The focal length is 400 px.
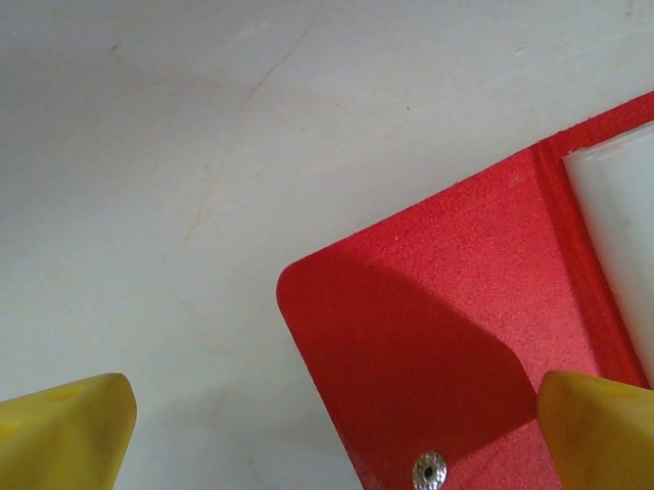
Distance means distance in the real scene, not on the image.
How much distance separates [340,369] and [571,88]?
0.09 m

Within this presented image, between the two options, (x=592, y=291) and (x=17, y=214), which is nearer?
(x=592, y=291)

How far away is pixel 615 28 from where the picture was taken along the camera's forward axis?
0.304 ft

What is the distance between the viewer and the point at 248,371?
123 mm

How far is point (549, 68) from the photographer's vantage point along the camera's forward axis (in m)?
0.10

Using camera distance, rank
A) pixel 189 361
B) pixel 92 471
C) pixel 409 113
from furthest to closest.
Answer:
pixel 189 361 > pixel 409 113 > pixel 92 471

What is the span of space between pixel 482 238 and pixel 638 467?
0.06 meters

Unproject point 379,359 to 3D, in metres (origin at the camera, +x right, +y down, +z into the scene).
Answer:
(0.014, 0.032, 0.111)

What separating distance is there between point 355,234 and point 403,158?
2.4 centimetres

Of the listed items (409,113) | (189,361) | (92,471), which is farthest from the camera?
(189,361)

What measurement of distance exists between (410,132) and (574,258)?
0.05m

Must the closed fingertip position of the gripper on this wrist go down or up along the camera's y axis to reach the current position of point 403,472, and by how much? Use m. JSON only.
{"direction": "down", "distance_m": 0.030}

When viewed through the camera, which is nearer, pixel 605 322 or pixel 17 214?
pixel 605 322

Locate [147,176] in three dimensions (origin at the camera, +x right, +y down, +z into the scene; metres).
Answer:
(-0.054, -0.021, 0.121)

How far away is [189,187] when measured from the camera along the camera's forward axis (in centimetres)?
11.9

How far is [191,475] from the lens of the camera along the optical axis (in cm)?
13.3

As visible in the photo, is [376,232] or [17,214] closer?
[376,232]

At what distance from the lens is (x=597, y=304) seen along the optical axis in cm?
10.0

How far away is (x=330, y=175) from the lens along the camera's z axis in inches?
4.34

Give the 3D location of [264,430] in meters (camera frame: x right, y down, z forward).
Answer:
(-0.020, 0.058, 0.125)

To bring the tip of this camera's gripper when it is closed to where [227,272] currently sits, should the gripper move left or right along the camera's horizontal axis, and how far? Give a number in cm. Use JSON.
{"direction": "left", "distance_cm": 3.2}

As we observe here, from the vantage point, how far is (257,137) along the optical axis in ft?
0.37

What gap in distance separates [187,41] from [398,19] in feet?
0.19

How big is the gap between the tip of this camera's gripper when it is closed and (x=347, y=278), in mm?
31

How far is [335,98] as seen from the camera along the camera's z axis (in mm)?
107

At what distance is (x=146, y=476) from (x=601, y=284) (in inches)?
6.00

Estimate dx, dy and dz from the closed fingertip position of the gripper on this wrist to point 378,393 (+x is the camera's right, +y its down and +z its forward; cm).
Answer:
(1.3, 0.7, 1.8)
